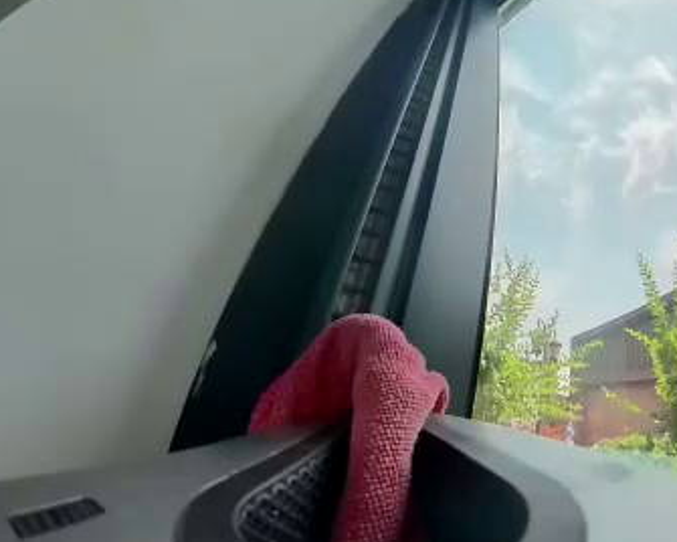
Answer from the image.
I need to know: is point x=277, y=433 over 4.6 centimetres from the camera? yes
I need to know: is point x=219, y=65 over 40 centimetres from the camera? no
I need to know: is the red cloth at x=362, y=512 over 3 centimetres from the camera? yes
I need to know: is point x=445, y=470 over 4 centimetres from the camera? yes
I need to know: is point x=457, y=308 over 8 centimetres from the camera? yes
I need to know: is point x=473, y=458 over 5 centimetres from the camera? yes
